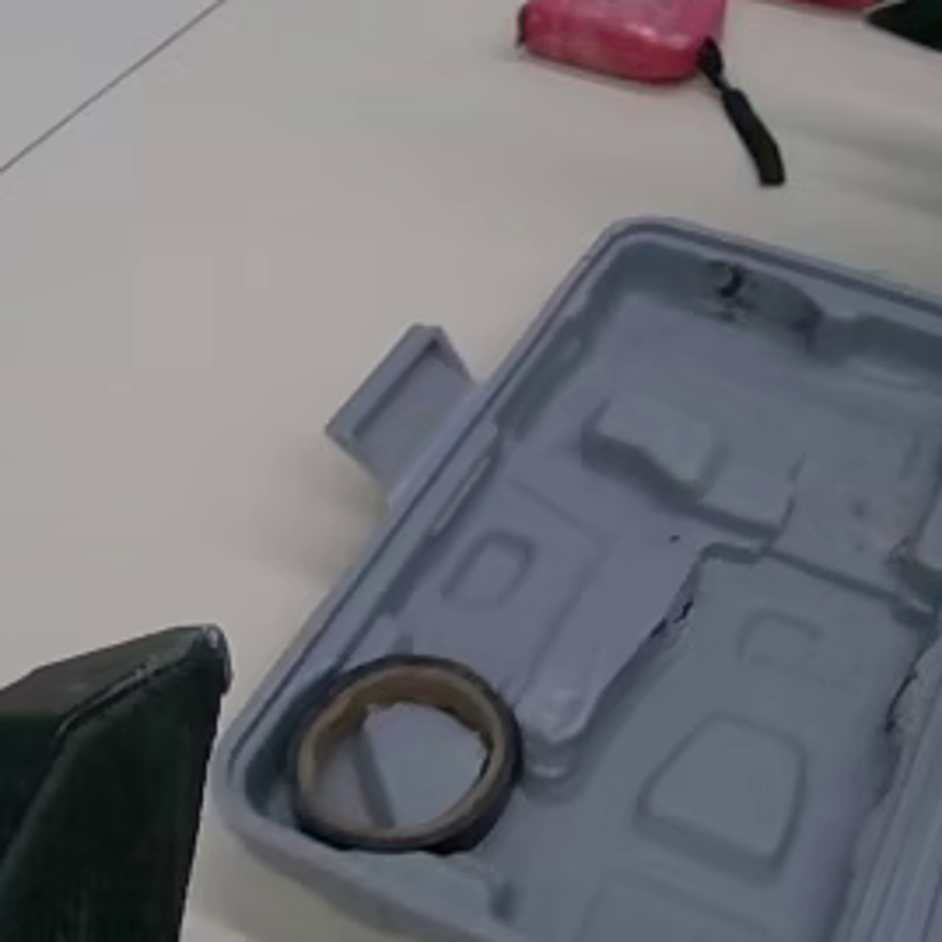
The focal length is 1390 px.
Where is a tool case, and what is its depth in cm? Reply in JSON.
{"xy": [828, 597], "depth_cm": 29.7}
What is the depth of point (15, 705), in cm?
7.8
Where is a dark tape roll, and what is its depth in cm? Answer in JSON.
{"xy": [435, 684], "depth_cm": 27.0}
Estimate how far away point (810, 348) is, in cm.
35.1
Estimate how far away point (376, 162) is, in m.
0.417
